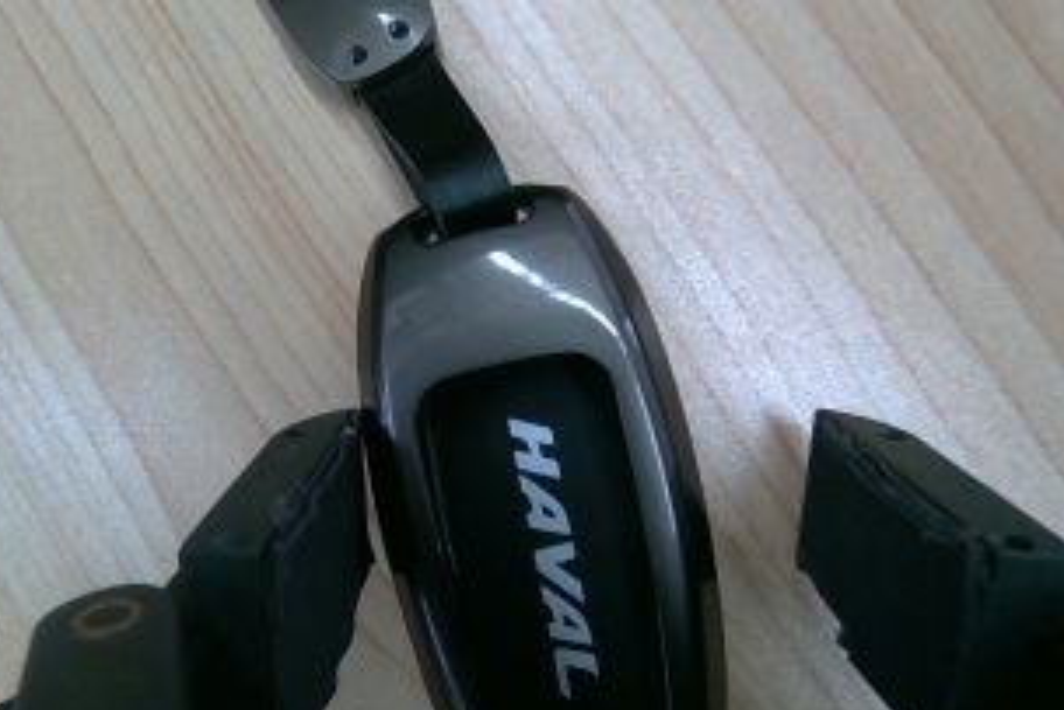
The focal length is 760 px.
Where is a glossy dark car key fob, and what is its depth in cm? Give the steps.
Position in the image: (523, 428)
Edge pixels: (366, 442), (671, 377)
Apparent span = sqrt((671 - 366)^2 + (442 - 377)^2) = 312 px
Actual span ≈ 3.9 cm
Distance from the camera = focal length * actual span / apparent span = 760 * 3.9 / 312 = 9.5 cm
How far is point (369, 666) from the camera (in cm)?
11.3
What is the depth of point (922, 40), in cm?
11.0
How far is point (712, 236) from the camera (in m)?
0.112
